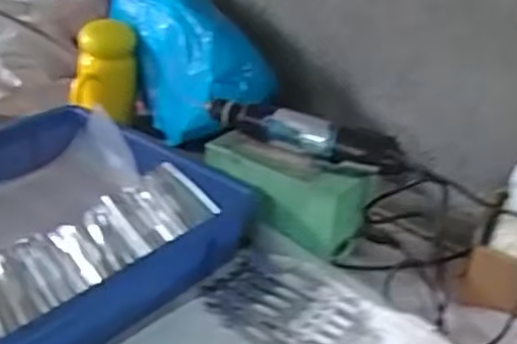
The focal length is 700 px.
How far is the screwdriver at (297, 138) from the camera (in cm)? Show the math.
Opposite edges: (209, 109), (403, 161)
Actual size parallel to the image plane ≈ 19.9 cm
Size in pixels = √((403 - 209)² + (161 - 109)²) = 201 px
Depth = focal length · actual size / size in pixels = 700 · 19.9 / 201 = 69.3 cm
